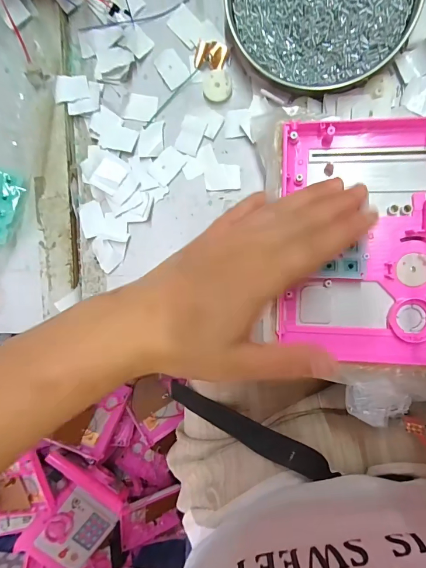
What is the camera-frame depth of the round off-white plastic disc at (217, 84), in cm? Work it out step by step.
Edges: (217, 69), (217, 103)
Actual size across the view ≈ 2.7 cm
Apparent size = 103 - 69 = 34 px
Focal length ≈ 340 px
Distance from the camera = focal length × actual size / apparent size = 340 × 2.7 / 34 = 27.0 cm
